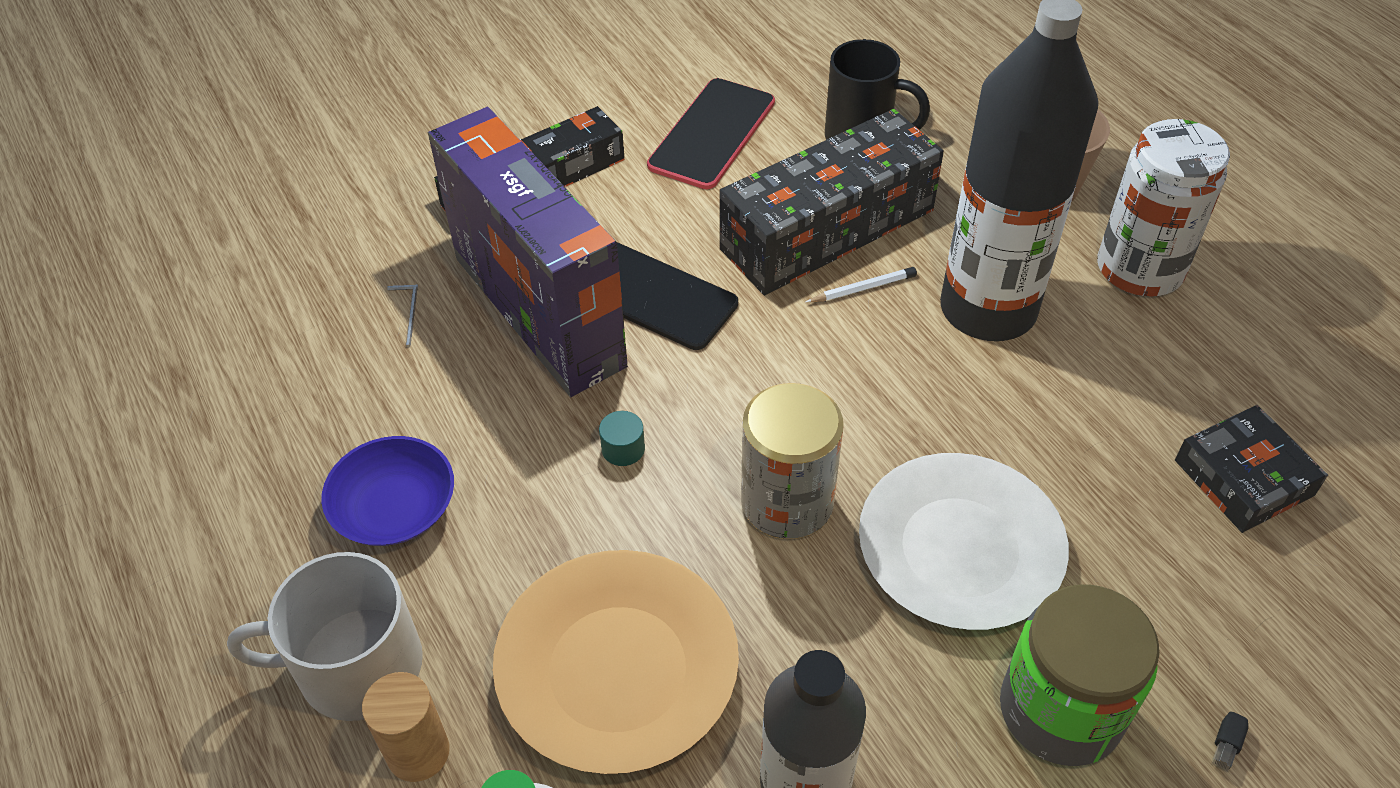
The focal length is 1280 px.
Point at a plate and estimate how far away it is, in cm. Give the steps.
Position in the image: (615, 661)
Edges: (493, 662), (737, 662)
Apparent span = 737 - 493 = 244 px
Real span: about 17.5 cm
Depth = focal length * real span / apparent span = 1280 * 17.5 / 244 = 91.8 cm
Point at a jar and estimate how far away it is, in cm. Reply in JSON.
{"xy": [1079, 674], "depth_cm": 80.9}
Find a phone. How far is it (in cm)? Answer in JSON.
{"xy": [671, 300], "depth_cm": 115.1}
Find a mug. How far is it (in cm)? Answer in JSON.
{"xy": [866, 95], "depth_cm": 122.4}
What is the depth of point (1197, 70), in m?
1.36
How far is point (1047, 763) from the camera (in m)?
0.89
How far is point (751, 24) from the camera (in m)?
1.42
